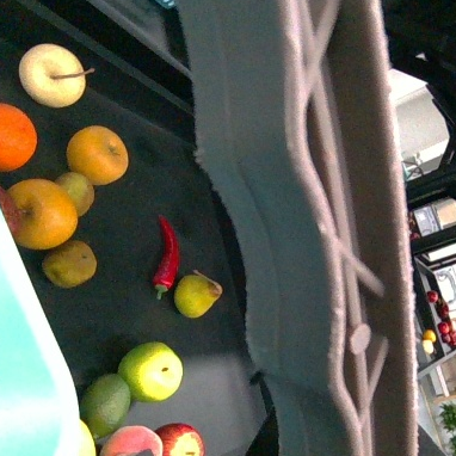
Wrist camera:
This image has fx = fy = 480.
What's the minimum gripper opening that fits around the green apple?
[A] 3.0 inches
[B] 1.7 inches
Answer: A
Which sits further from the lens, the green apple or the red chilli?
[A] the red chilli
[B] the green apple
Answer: A
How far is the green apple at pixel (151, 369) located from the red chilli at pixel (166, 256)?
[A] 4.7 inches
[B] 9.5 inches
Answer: B
